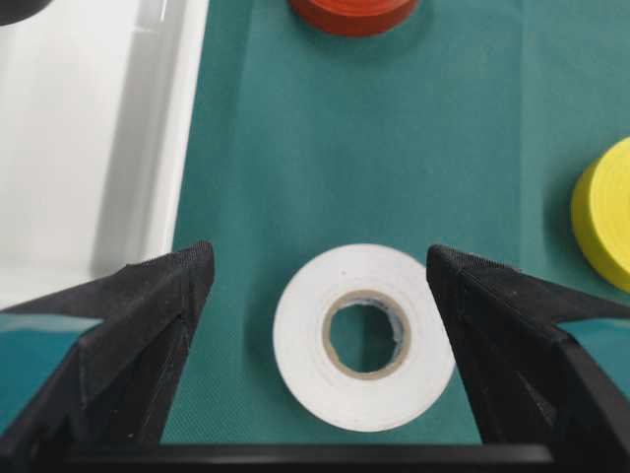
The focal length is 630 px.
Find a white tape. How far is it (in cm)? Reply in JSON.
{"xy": [375, 275], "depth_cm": 26.4}
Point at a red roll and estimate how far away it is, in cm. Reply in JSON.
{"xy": [338, 17], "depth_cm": 30.0}
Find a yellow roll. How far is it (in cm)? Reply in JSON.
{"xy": [600, 204], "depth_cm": 27.7}
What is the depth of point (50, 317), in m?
0.104
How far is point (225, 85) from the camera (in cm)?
30.4
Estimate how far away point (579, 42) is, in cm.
32.1
